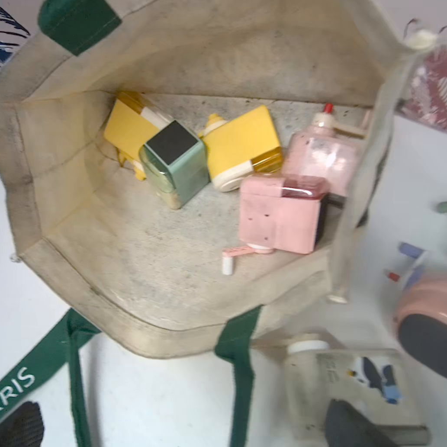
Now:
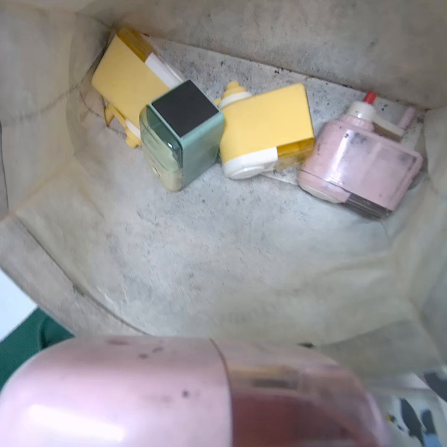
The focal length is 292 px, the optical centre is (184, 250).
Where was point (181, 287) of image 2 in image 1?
[181, 285]
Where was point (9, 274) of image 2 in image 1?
[43, 278]
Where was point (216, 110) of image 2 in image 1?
[196, 139]
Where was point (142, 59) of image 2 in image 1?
[138, 112]
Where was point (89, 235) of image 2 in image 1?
[105, 251]
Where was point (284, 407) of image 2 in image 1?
moved
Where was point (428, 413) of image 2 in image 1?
[389, 367]
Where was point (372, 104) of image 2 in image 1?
[331, 113]
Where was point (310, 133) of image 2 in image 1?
[276, 144]
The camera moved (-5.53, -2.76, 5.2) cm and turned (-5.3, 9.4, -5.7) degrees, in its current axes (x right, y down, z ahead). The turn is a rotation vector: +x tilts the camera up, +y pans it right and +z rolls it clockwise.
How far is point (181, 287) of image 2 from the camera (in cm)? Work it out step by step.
Match in image 1: (181, 285)
Lens distortion: small
Without the rotation = (181, 285) rotated by (5.3, -9.4, 5.7) degrees = (131, 255)
Disparity in x = 131 - 181 = -50 px
Pixels from centre = 131 - 184 = -53 px
Depth = (focal length × move right - pixels from centre × move ahead) / disparity = (292 × (-5.53) - (-53) × 5.2) / (-50) = (-1614.76 - (-275.6)) / (-50) = -1339.16 / (-50) = 26.8 cm
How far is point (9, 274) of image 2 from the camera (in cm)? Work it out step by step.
Match in image 1: (43, 278)
Lens distortion: small
Without the rotation = (43, 278) rotated by (5.3, -9.4, 5.7) degrees = (-22, 234)
Disparity in y = 234 - 274 = -40 px
Pixels from centre = 234 - 250 = -16 px
Depth = (focal length × move down - pixels from centre × move ahead) / disparity = (292 × (-2.76) - (-16) × 5.2) / (-40) = (-805.92 - (-83.2)) / (-40) = -722.72 / (-40) = 18.1 cm
